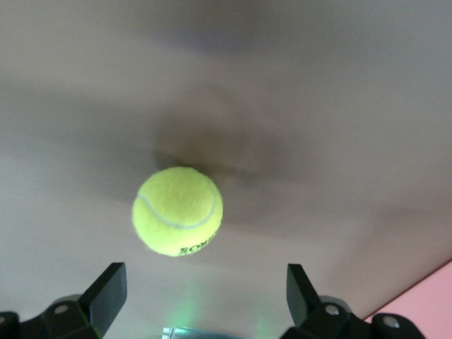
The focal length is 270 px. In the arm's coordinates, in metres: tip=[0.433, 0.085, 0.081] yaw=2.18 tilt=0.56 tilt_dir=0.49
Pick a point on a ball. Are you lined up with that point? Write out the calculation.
Ball: at (178, 211)
Where the gripper would land: (216, 218)
Error right in the picture ≈ -0.024 m
Error up in the picture ≈ 0.014 m
Picture right, in the arm's axes = (cos(yaw), sin(yaw)) = (cos(2.18), sin(2.18)) = (-0.572, 0.820)
Picture up, in the arm's axes = (-sin(yaw), cos(yaw)) = (-0.820, -0.572)
Move = error right × picture right + error up × picture up = -0.024 × (-0.572, 0.820) + 0.014 × (-0.820, -0.572) = (0.002, -0.028) m
Target = tip + move = (0.433, 0.085) + (0.002, -0.028) = (0.435, 0.057) m
Length of the move = √(0.002² + (-0.028)²) = 0.028 m
Lined up (within 0.02 m)? 0.028 ≥ 0.02, so no
